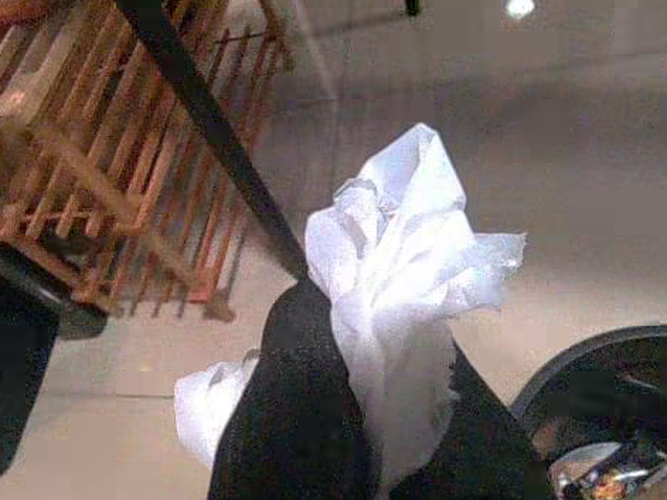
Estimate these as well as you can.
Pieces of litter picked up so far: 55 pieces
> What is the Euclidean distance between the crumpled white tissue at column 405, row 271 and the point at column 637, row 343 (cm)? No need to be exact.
44cm
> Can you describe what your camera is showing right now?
I'm looking down at a shiny tiled floor, with crumpled white tissue held between two dark finger-like shapes in front of me. A slatted wooden rack stands at the upper left, and another bit of white material is near the bottom left. At the lower right there is a round black container with some things inside.
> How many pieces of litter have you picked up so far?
I have picked up 55 pieces of litter so far.
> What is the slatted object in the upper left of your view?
A wooden rack
